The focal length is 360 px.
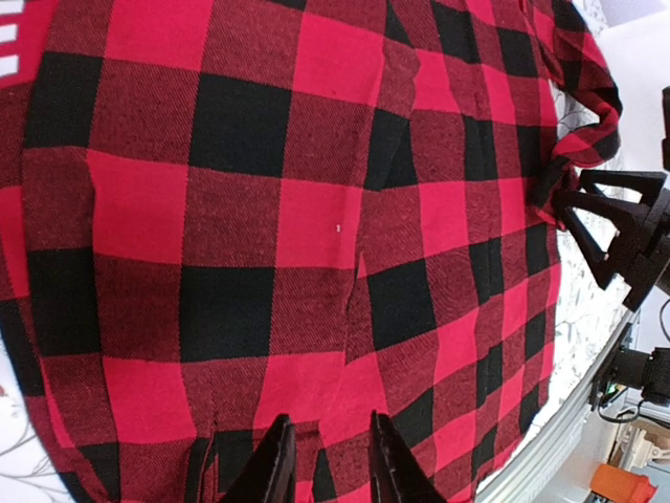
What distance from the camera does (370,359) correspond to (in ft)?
0.573

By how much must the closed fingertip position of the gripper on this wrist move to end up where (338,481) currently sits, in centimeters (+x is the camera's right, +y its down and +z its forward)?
(0.4, 7.7, 7.3)

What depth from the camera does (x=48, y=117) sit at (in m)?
0.090

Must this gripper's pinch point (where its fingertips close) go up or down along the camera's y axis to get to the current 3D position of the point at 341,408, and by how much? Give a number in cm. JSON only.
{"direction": "down", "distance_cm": 2.9}

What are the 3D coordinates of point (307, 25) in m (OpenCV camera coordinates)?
(-0.010, -0.092, 0.129)

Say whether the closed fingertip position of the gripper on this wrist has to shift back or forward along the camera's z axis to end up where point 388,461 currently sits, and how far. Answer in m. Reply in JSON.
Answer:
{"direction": "back", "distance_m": 0.026}

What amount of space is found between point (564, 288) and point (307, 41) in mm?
325

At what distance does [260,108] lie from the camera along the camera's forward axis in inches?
5.14

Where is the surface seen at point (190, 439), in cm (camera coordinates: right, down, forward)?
(-5.9, 8.0, 12.6)

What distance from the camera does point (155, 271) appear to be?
116 millimetres

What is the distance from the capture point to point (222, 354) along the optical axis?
5.29 inches

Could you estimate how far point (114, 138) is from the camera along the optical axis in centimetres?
10.4

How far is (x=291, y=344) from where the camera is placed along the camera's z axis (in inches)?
5.79

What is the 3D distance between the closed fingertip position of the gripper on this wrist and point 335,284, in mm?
70

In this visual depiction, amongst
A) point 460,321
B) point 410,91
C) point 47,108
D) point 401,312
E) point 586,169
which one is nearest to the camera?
point 47,108

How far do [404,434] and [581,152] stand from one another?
250mm

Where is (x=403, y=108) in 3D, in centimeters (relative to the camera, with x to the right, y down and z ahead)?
(3.4, -6.4, 15.6)

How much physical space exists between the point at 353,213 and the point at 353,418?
4.10 inches

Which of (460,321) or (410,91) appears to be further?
(460,321)

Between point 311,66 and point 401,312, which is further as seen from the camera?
point 401,312

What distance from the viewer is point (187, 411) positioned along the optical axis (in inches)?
4.92

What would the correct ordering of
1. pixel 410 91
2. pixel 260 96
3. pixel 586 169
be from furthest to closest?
1. pixel 586 169
2. pixel 410 91
3. pixel 260 96

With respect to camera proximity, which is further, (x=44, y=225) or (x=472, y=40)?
(x=472, y=40)

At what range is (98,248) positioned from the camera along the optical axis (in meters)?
0.105

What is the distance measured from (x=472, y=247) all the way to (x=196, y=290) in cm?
16.3

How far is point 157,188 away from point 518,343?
0.274 metres

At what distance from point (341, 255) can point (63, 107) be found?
126 millimetres
